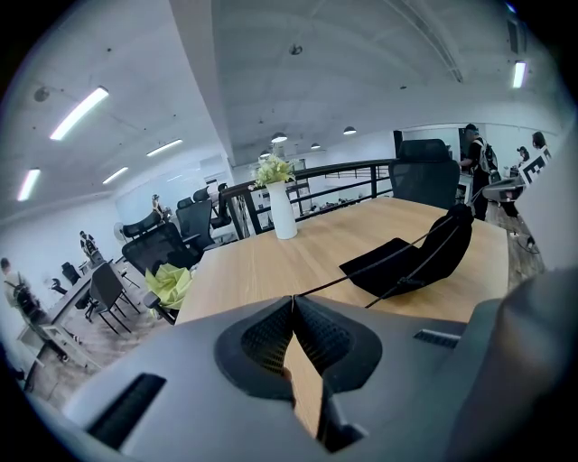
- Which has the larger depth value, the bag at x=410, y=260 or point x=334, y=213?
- Looks like point x=334, y=213.
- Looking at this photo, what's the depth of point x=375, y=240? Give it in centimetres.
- 41.6 centimetres from the camera.
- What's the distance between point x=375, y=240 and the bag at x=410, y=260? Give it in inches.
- About 5.6 inches apart.
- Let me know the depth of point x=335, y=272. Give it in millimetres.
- It's about 335 millimetres away.
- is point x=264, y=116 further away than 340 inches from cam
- No
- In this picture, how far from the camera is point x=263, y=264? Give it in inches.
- Somewhere near 17.1 inches.
